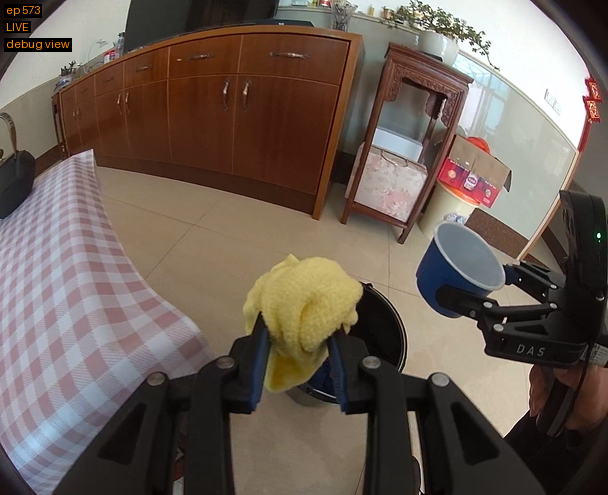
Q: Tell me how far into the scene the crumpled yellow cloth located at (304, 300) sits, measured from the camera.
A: 10 cm
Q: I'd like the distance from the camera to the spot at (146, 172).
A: 109 cm
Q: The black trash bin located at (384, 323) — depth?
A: 43 cm
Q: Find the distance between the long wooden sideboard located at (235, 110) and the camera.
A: 75 cm
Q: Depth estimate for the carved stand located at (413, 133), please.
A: 95 cm
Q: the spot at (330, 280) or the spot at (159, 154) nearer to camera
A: The spot at (330, 280)
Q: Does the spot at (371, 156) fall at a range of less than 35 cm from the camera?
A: No
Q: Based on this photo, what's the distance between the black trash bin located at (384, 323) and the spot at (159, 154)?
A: 126 cm
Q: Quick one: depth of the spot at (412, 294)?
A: 78 cm
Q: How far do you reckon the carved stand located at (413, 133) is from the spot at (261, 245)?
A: 94 cm
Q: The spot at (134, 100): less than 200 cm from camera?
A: Yes
